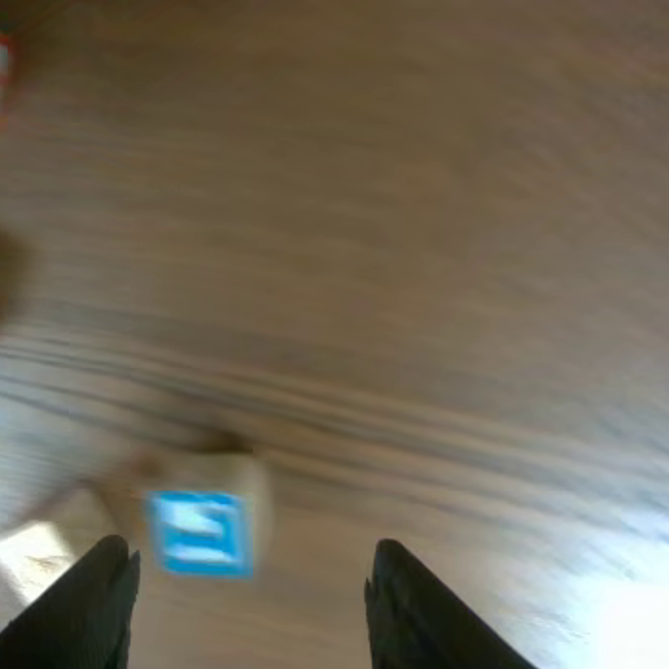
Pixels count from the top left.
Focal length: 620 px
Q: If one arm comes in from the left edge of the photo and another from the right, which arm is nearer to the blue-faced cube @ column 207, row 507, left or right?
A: left
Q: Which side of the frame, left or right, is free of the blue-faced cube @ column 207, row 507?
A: right
